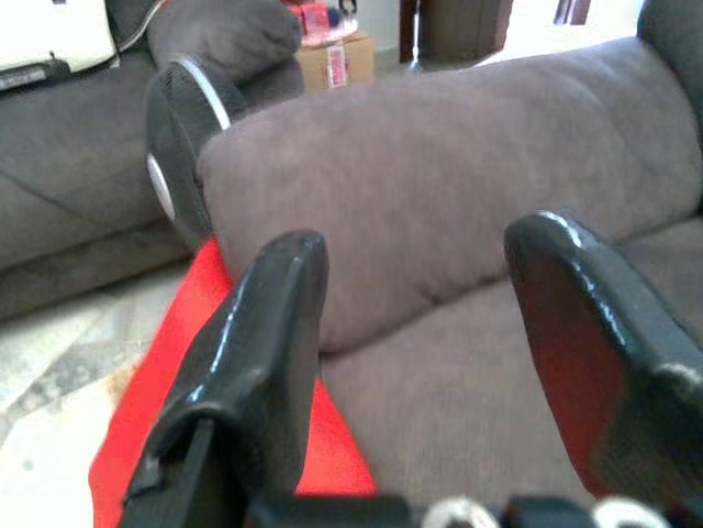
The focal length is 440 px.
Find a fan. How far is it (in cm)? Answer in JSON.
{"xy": [193, 103], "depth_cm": 58.0}
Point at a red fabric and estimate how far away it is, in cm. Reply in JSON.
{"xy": [335, 466], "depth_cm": 28.9}
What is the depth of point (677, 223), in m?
0.490
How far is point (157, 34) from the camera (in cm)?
92.6
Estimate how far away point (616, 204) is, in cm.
45.1
